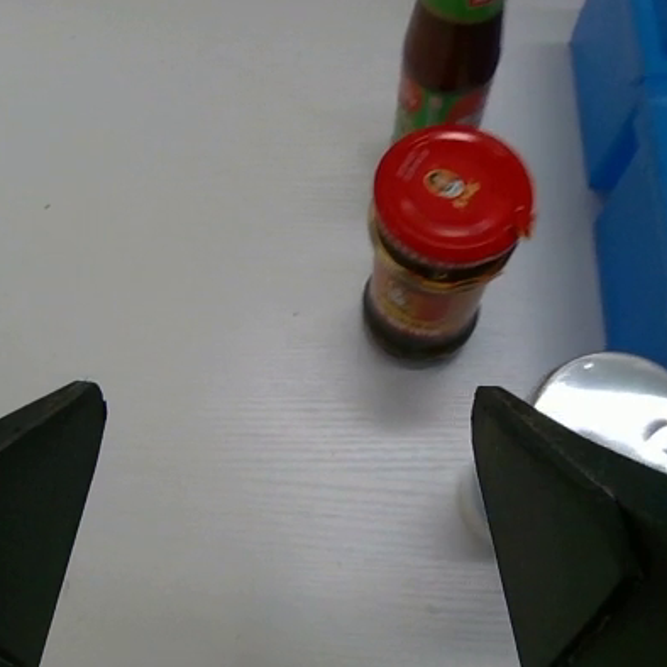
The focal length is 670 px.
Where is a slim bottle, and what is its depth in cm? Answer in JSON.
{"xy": [452, 34], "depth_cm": 32.4}
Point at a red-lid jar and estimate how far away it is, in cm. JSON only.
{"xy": [452, 195], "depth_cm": 26.7}
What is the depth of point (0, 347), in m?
0.399
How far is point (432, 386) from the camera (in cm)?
37.8
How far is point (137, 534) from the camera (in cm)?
35.3
